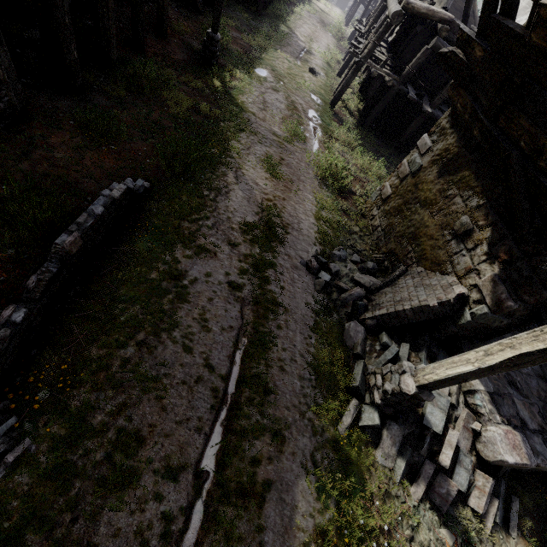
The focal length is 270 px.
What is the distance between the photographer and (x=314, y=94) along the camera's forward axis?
16.0m

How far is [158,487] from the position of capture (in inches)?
132

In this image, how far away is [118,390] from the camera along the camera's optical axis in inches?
149

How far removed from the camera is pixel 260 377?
4738mm

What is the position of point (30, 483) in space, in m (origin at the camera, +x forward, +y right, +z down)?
(2.99, -2.66, 2.29)

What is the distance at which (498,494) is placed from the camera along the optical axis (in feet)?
16.7

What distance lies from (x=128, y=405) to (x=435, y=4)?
78.1 feet

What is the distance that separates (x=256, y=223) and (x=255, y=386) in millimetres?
4079

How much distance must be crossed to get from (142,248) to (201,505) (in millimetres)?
4303

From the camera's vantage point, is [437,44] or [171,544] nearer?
[171,544]

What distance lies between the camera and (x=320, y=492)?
4.04 metres

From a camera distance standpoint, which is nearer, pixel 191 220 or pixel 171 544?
pixel 171 544

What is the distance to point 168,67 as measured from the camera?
35.7 feet

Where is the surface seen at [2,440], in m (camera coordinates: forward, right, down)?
(3.09, -3.05, 1.89)

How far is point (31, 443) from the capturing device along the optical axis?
3186 mm

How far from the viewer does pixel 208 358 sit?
457cm

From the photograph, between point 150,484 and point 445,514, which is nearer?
point 150,484

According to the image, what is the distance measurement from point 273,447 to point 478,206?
21.2 feet

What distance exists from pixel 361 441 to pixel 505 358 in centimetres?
276

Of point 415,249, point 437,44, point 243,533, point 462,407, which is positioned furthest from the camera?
point 437,44

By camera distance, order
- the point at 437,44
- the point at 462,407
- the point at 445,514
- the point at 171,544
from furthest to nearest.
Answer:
1. the point at 437,44
2. the point at 462,407
3. the point at 445,514
4. the point at 171,544

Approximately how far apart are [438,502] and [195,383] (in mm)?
4687

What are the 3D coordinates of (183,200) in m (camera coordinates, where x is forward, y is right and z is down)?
(6.68, -2.20, -1.78)
